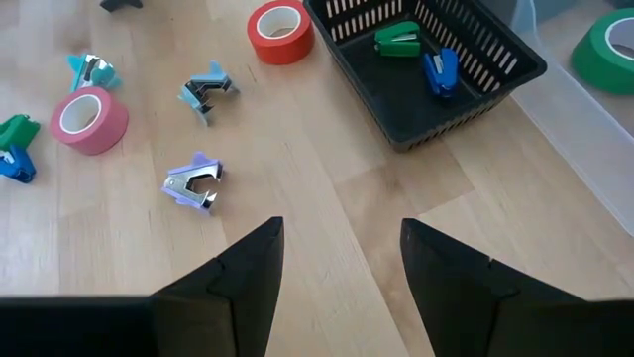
How much more must the gripper move forward for its fingers to be level with the green tape roll seen at column 601, row 62? Use a full sentence.
The axial distance from the jaws to the green tape roll seen at column 601, row 62 is 154 mm.
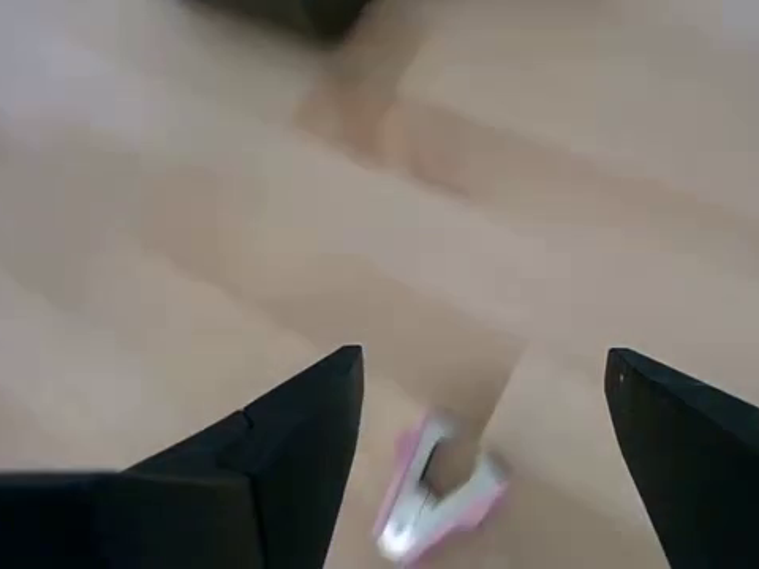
How much more must the gripper move forward for its fingers to be level with the pink stapler remover? Use a full sentence.
The axial distance from the jaws to the pink stapler remover is 59 mm.
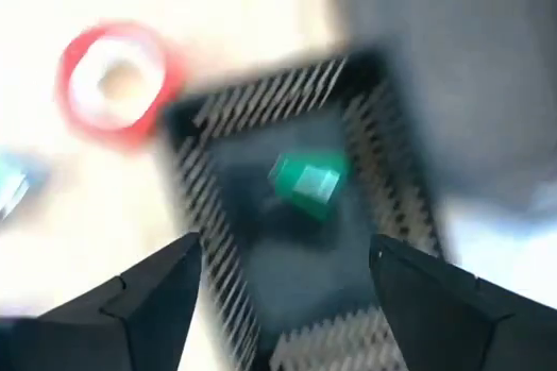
How much more must the gripper move forward for its fingers to be level with the black basket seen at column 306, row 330? Use a full sentence.
The axial distance from the jaws to the black basket is 70 mm.
